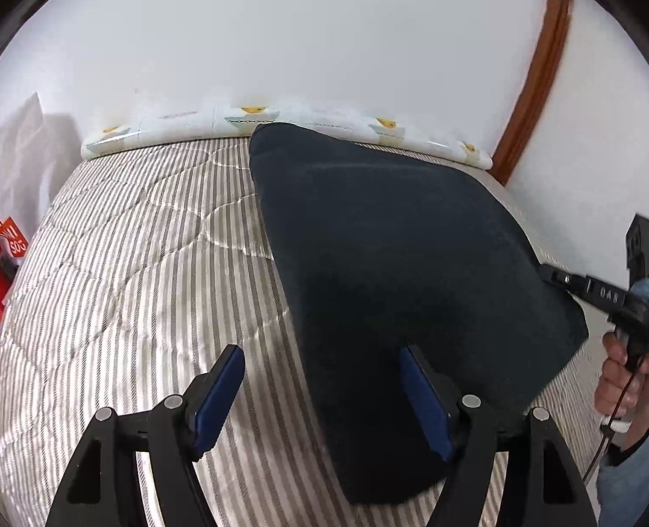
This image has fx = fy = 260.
The spot at pixel (430, 329) further away than the patterned white bolster located at (284, 117)? Reply YES or NO.
Answer: NO
What's the camera's distance to the spot at pixel (380, 465) in meters? Use a full sentence.
Answer: Looking through the camera, the spot at pixel (380, 465) is about 0.092 metres away.
Guess how far the striped mattress located at (133, 282) is from the lens. Measure in meters. Use a full sentence.
Answer: As far as I can tell, the striped mattress located at (133, 282) is 0.174 metres from the camera.
